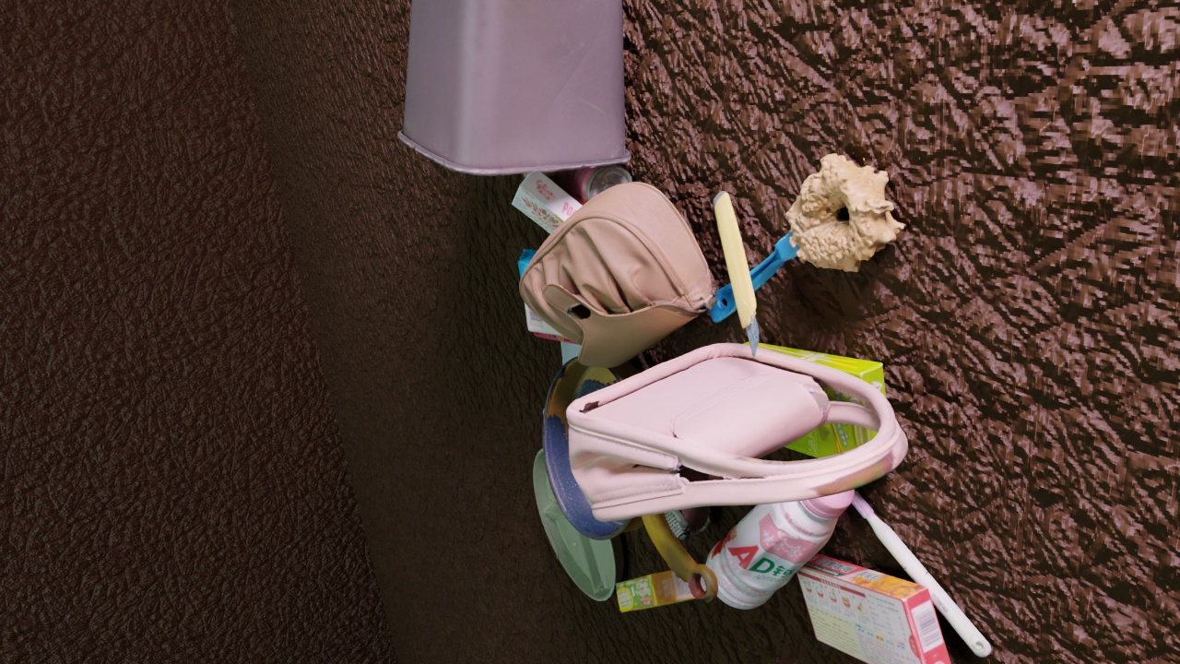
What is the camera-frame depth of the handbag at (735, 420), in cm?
62.5
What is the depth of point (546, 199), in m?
0.898
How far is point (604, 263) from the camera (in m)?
0.747
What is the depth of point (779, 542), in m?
0.696
